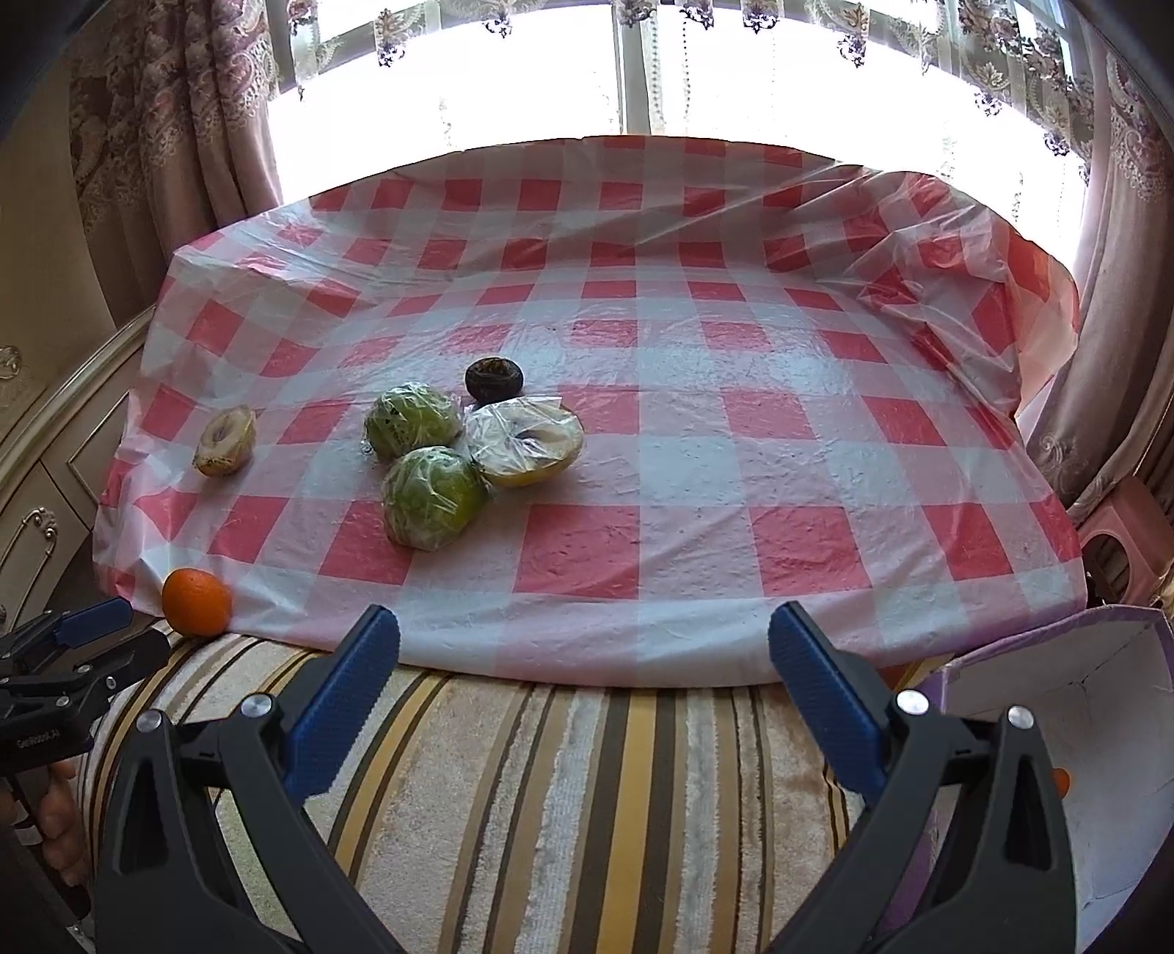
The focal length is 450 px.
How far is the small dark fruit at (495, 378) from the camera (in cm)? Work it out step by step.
True size ≈ 4.0 cm
Opposite edges: (466, 387), (522, 371)
Size in pixels = √((522 − 466)² + (387 − 371)²) = 58 px
Depth = focal length × true size ÷ size in pixels = 450 × 4.0 ÷ 58 = 31.0 cm
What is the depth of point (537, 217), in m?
0.54
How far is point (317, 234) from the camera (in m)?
0.50
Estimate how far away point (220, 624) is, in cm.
17.8
